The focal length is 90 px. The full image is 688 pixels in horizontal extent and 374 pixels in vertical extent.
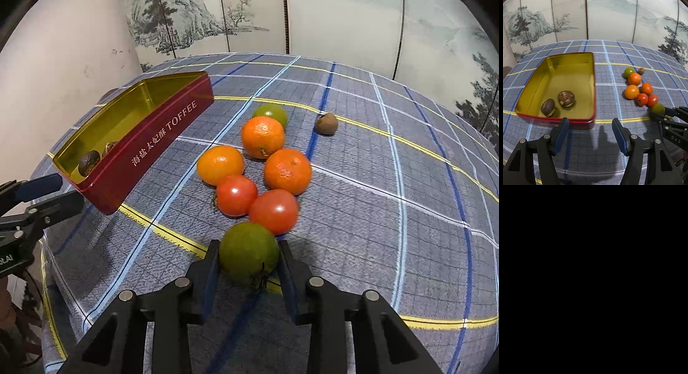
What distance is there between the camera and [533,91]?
20.4 centimetres

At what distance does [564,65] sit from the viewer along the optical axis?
305mm

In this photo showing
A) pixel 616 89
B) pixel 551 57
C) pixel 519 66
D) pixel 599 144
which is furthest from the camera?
pixel 519 66

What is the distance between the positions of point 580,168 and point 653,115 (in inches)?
7.16

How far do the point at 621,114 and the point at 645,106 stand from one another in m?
0.074

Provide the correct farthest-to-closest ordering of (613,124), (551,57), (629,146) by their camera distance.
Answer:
(551,57) → (613,124) → (629,146)

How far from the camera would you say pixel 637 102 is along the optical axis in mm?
194

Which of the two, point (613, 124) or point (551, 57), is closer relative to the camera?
point (613, 124)

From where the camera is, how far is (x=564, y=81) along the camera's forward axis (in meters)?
0.250

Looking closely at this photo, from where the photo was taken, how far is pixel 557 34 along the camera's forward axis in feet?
2.929

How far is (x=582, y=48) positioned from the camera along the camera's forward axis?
0.425m

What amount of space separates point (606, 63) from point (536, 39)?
128.2cm

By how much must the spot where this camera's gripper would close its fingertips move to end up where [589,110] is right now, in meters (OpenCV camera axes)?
(-0.004, 0.001, 0.062)

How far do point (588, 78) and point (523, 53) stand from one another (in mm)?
1591

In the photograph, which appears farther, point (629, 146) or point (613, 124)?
point (613, 124)

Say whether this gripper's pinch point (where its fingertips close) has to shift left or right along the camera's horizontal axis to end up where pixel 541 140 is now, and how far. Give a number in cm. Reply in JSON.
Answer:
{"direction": "left", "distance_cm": 3.9}

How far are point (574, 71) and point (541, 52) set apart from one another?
367mm

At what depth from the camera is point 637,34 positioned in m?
0.716

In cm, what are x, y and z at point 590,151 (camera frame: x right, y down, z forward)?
(-0.8, 10.7, 13.3)

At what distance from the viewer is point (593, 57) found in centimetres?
24.9

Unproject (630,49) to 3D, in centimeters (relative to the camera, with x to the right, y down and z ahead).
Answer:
(21.6, -26.5, 45.7)

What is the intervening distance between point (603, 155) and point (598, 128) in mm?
56

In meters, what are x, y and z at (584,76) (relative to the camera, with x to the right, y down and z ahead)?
(-0.034, -0.048, 0.264)

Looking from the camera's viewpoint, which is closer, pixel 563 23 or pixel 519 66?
pixel 519 66

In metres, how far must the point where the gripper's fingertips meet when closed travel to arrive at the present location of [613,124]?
0.040

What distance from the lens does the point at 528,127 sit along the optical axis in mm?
150

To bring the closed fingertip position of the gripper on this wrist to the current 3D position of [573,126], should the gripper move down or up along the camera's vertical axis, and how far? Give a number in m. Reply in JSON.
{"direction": "down", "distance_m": 0.022}
